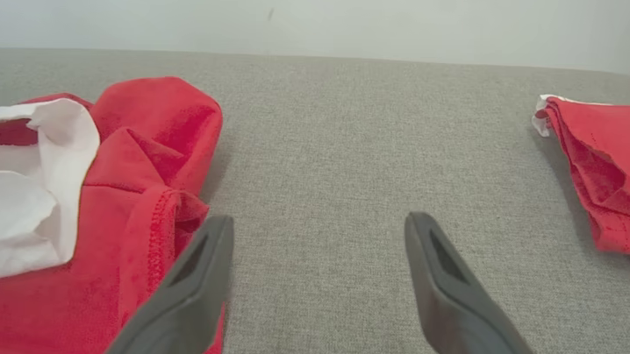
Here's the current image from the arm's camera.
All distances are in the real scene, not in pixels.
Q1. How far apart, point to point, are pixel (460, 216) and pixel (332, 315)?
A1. Somewhere around 101 mm.

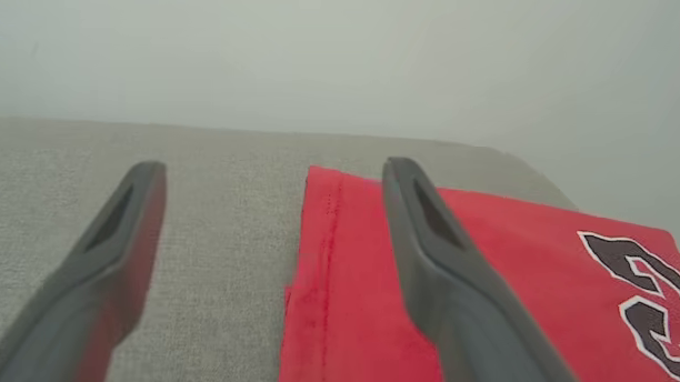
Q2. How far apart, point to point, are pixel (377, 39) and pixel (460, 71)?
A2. Somewhere around 108 mm.

